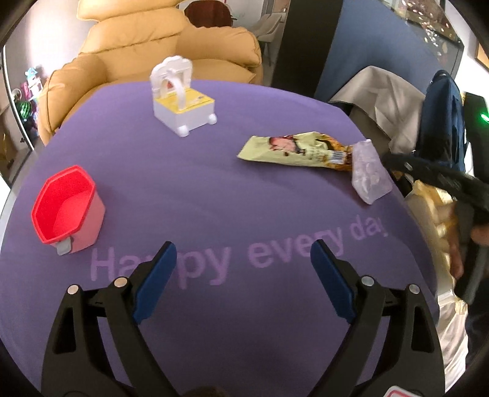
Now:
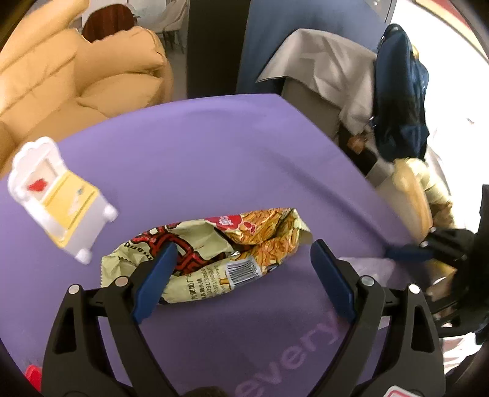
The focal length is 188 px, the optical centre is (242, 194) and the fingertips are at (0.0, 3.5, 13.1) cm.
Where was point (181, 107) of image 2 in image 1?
[271, 91]
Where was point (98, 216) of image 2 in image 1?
[205, 115]
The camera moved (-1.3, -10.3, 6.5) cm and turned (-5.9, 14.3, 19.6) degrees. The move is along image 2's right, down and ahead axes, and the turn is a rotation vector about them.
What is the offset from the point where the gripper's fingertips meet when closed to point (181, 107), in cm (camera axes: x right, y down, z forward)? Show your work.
In image 1: (271, 91)
Lens distortion: too large to triangulate
Depth ≈ 22.2 cm
Right of the camera ≈ -8.1 cm
Down from the camera ≈ -11.7 cm
From the fingertips = (right, down, depth) - fingertips = (-8.1, -11.7, 22.2) - (0.0, 3.5, 13.1) = (-8.1, -15.2, 9.1) cm
Between the fingers? no
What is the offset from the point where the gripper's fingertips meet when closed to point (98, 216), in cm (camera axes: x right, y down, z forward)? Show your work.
In image 1: (205, 115)
Lens distortion: too large to triangulate
Depth ≈ 11.4 cm
Right of the camera ≈ -11.2 cm
Down from the camera ≈ 1.6 cm
From the fingertips = (right, down, depth) - fingertips = (-11.2, 1.6, 11.4) - (0.0, 3.5, 13.1) = (-11.2, -1.9, -1.7) cm
Between the fingers? no
